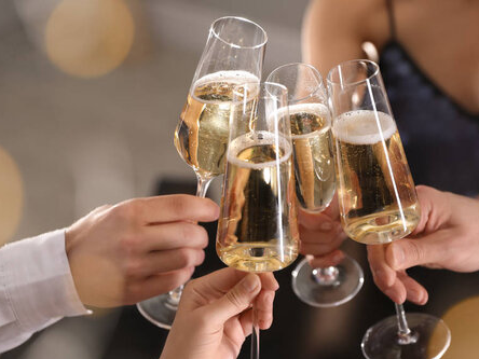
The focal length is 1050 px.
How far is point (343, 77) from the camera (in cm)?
74.2
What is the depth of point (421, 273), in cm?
88.6
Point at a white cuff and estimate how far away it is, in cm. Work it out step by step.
Location: (39, 279)
Opposite edges: (27, 238), (50, 318)
Apparent size = √((50 - 27)² + (318 - 238)²) = 83 px
True size ≈ 6.5 cm
Distance = focal length · true size / apparent size = 1050 · 6.5 / 83 = 82.2 cm
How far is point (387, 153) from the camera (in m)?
0.728
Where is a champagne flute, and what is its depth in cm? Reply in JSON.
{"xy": [258, 238], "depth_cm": 70.1}
